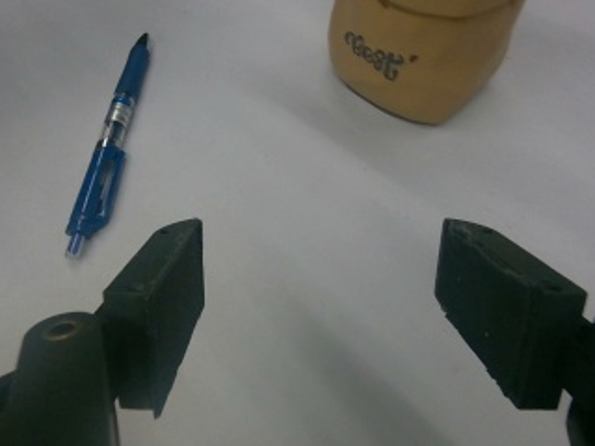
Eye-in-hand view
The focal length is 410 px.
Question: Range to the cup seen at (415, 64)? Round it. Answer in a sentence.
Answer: The z-distance from the camera to the cup seen at (415, 64) is 17 centimeters.

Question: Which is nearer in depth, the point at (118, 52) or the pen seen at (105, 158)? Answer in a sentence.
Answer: Between the point at (118, 52) and the pen seen at (105, 158), the one that comes first in depth is the pen seen at (105, 158).

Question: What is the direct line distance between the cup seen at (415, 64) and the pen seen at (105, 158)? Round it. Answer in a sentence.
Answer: Measured in 3D, the distance from the cup seen at (415, 64) to the pen seen at (105, 158) is 15 centimeters.

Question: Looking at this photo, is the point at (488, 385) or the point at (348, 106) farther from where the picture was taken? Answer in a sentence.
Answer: Ranking the point at (488, 385) and the point at (348, 106) by depth, the farther comes out as the point at (348, 106).

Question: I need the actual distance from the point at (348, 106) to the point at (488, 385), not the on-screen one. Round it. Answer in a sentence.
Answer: The Euclidean distance from the point at (348, 106) to the point at (488, 385) measures 14 centimeters.

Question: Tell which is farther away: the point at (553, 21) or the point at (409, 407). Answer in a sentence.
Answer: Between the point at (553, 21) and the point at (409, 407), the one lying at greater depth is the point at (553, 21).

